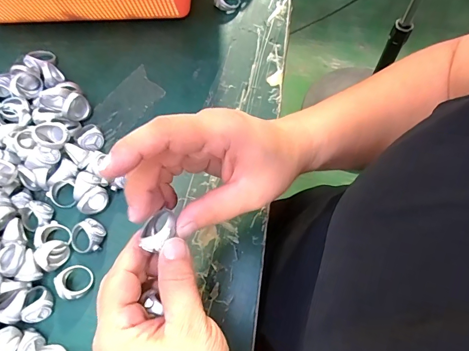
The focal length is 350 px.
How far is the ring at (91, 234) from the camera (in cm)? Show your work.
Endpoints: (88, 218), (88, 253)
Real size ≈ 3.0 cm
Size in the image = 253 − 218 = 35 px
Depth = focal length × real size ÷ size in the image = 350 × 3.0 ÷ 35 = 30.0 cm
